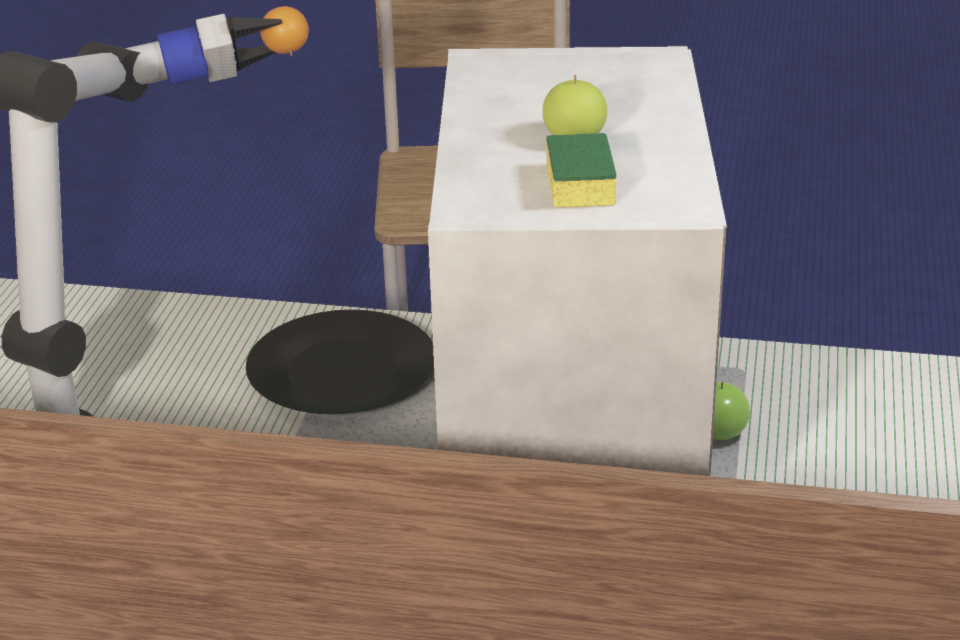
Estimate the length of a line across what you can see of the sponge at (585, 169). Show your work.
Physical size: about 6.8 cm
Edges: (548, 171), (614, 168)
Apparent size = sqrt((614 - 548)^2 + (171 - 168)^2) = 66 px
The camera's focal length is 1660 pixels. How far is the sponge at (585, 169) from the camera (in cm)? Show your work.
Depth = focal length * physical size / apparent size = 1660 * 6.8 / 66 = 171.0 cm
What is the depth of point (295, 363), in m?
2.261
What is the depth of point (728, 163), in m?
4.691
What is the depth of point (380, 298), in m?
4.107
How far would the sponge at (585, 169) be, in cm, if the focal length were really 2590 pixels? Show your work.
Depth = focal length * physical size / apparent size = 2590 * 6.8 / 66 = 266.8 cm
